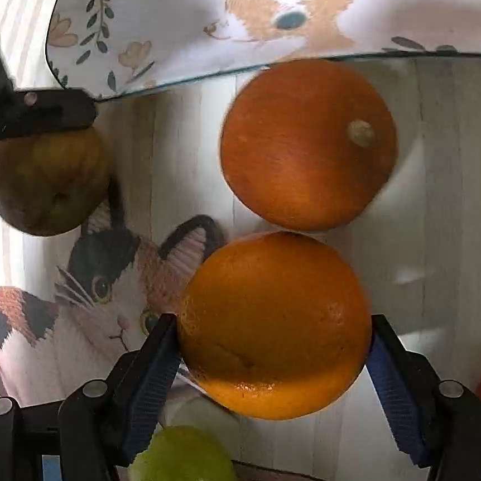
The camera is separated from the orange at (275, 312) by 3.5 inches.
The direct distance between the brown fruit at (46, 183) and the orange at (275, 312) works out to 4.2 inches.
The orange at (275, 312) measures 2.3 inches across.
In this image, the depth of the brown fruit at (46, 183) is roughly 4.7 inches.
